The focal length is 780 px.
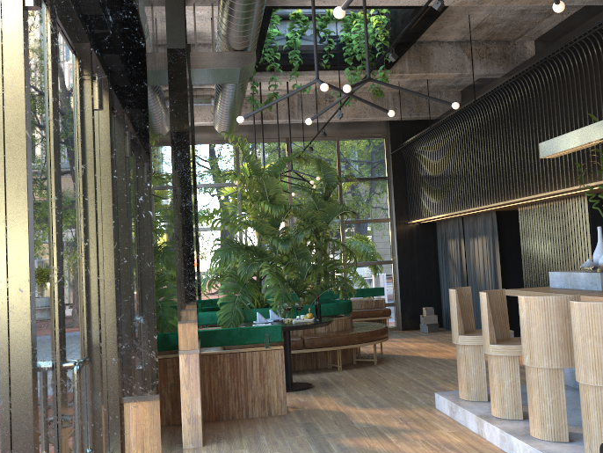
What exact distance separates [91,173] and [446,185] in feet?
37.2

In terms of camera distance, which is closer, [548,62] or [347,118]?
[548,62]

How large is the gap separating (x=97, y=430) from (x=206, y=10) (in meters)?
8.25

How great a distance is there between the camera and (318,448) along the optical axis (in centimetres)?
609

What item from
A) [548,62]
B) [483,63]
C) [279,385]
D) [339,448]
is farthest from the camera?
[483,63]

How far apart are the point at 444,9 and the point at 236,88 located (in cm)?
259

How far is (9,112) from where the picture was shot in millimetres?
1525

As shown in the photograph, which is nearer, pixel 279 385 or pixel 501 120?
pixel 279 385

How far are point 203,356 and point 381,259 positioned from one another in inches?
316

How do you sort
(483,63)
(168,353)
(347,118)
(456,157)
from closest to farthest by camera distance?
(168,353) → (483,63) → (456,157) → (347,118)

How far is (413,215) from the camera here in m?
14.6

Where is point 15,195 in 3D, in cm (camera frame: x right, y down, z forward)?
(-55, -6, 152)

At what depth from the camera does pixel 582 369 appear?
179 inches

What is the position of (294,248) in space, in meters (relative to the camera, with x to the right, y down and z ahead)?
(-0.10, 0.31, 11.03)

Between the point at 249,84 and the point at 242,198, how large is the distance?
2.52 metres

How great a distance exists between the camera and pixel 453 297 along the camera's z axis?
6888 millimetres

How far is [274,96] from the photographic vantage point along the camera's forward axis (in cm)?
990

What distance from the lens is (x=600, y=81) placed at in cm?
745

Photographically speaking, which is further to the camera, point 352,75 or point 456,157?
point 456,157

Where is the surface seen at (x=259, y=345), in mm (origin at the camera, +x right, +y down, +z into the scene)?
(-515, 1482, 9868)

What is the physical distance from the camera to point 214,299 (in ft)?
46.7

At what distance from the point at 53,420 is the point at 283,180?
12366mm

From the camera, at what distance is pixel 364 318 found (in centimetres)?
1429
